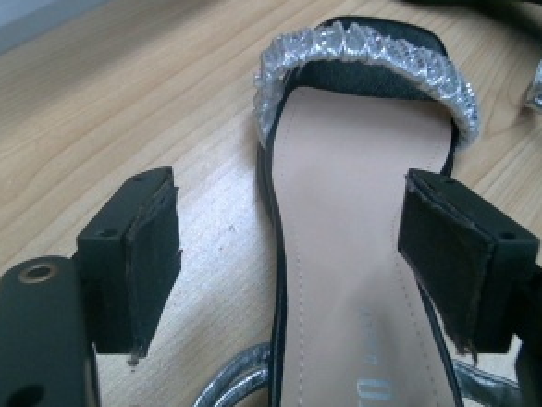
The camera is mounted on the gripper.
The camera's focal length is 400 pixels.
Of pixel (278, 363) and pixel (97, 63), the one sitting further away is pixel (97, 63).
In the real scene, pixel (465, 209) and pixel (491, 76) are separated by 7.0 inches, point to point.
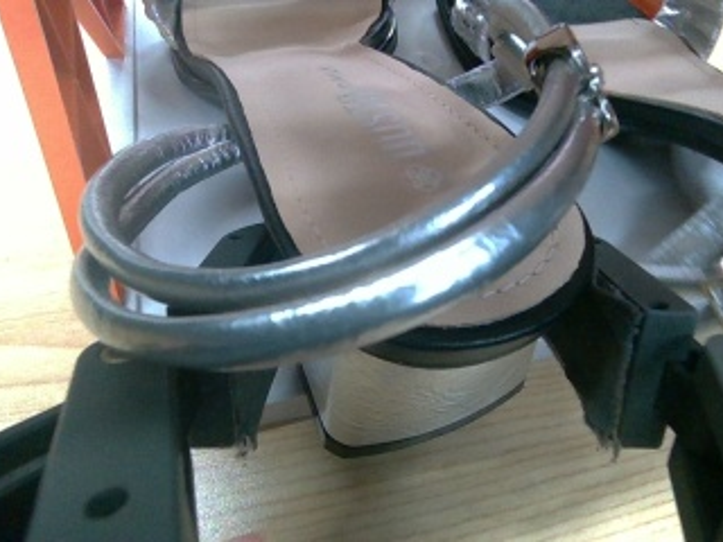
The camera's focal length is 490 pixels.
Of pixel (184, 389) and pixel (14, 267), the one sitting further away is pixel (14, 267).
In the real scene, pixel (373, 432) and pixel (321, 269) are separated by 1.7 inches, point to point.
